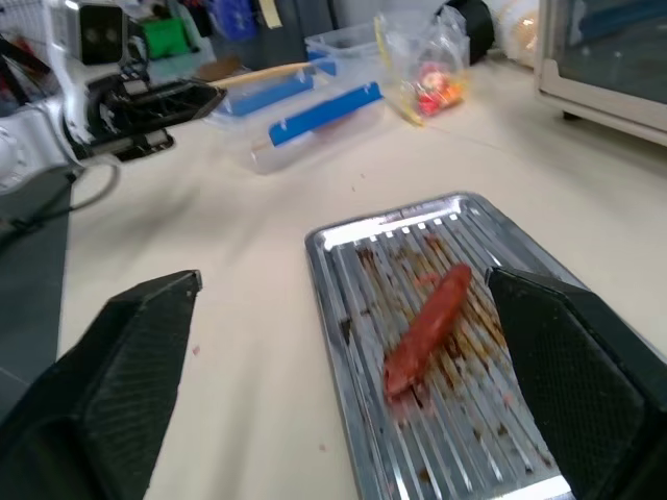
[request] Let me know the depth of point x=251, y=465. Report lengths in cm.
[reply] 19.3
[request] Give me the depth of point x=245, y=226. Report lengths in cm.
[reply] 38.1
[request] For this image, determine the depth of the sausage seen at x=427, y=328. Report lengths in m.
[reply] 0.219
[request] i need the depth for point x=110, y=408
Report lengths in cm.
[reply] 6.0
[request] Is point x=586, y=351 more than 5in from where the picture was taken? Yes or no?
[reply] No.
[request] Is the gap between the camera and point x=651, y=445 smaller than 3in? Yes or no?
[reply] Yes.
